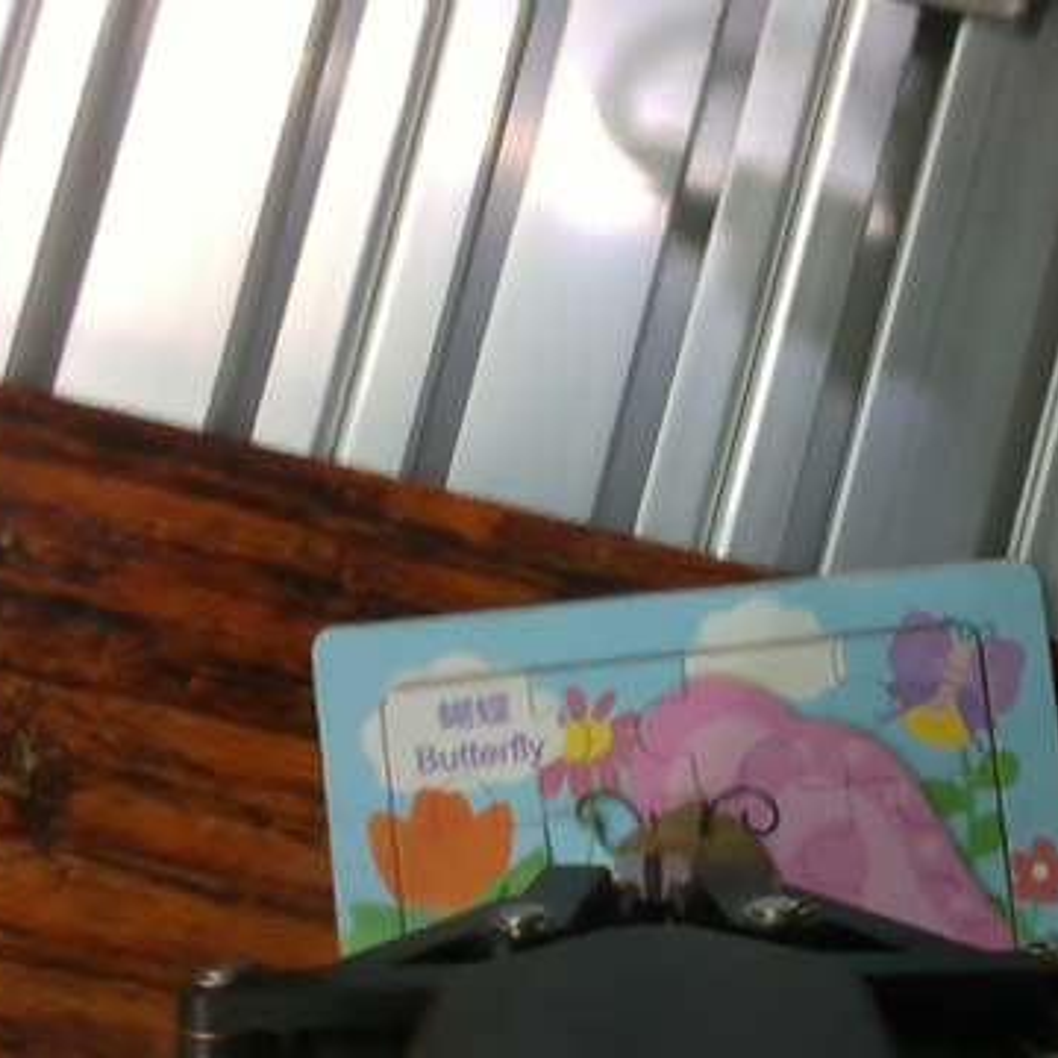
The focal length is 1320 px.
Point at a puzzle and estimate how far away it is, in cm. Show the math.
Location: (800, 709)
Edge pixels: (330, 819), (1055, 750)
Size in pixels = √((1055 − 330)² + (819 − 750)²) = 728 px
Physical size ≈ 14.7 cm
Depth = focal length × physical size ÷ size in pixels = 1320 × 14.7 ÷ 728 = 26.7 cm
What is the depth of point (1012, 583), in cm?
27.3
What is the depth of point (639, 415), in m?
0.276
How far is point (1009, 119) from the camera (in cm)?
28.2
